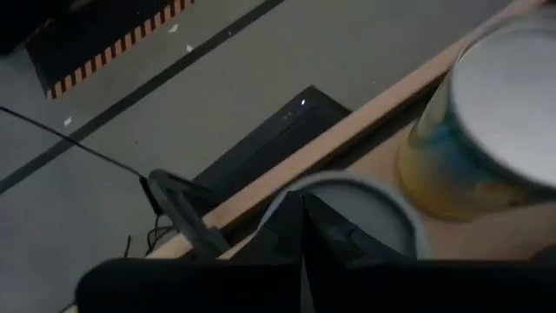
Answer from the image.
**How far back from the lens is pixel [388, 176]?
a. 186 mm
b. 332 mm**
a. 186 mm

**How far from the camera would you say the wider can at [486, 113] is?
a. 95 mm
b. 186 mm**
a. 95 mm

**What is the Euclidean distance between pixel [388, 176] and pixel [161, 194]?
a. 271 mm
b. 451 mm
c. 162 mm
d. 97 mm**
c. 162 mm

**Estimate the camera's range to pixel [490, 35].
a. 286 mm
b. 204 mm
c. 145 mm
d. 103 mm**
d. 103 mm

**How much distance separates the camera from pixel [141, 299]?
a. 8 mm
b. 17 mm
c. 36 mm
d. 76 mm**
c. 36 mm

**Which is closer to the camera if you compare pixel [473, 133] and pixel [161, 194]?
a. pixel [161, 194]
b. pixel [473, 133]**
b. pixel [473, 133]

